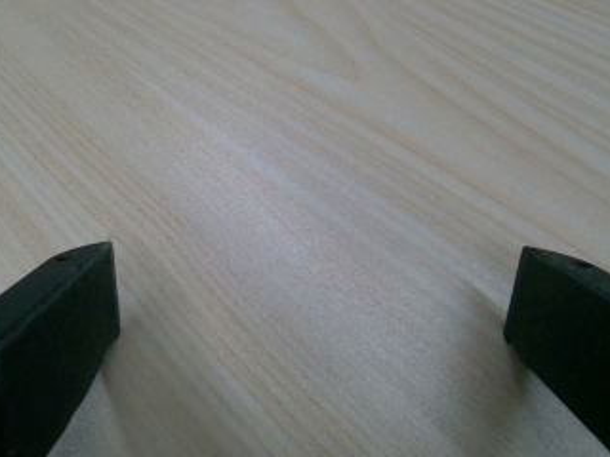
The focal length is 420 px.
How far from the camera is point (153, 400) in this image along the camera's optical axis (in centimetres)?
8.9

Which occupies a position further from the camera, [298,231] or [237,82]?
[237,82]

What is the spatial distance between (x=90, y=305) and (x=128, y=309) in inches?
1.07

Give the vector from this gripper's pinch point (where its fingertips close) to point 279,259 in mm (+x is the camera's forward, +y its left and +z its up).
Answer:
(-6, 6, -2)

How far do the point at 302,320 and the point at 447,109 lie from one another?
0.083 m

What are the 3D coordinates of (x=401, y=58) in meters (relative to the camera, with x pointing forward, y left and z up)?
(0.144, -0.033, 0.058)

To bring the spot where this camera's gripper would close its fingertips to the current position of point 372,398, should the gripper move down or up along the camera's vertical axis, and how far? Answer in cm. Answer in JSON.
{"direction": "down", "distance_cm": 3.1}

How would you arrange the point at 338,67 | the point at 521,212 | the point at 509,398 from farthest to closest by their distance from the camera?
the point at 338,67 > the point at 521,212 > the point at 509,398

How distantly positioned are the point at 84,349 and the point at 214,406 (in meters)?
0.032

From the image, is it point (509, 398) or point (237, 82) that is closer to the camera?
point (509, 398)

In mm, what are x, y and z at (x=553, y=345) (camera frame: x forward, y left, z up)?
(74, -42, -20)

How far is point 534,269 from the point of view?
0.079 meters

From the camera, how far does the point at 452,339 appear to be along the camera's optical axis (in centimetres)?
10.0

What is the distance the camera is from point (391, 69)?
0.464ft

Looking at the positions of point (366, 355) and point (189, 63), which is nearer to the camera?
point (366, 355)

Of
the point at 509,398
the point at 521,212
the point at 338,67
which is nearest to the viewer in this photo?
the point at 509,398

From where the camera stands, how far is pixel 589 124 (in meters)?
0.135

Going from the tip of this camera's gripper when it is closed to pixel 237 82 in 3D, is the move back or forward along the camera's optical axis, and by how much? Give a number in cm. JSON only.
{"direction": "forward", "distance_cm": 2.1}

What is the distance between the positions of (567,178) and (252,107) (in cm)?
9.5

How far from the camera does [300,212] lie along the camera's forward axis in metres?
0.113

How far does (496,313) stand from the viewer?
0.104 meters

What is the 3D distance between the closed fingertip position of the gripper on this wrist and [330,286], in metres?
0.014

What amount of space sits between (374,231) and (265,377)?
0.047 meters

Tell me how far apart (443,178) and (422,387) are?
5.8cm

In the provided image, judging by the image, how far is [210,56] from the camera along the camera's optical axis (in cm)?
13.9

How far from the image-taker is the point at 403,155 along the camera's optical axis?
0.125m

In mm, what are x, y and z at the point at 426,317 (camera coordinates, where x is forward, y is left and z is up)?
(102, -29, -21)
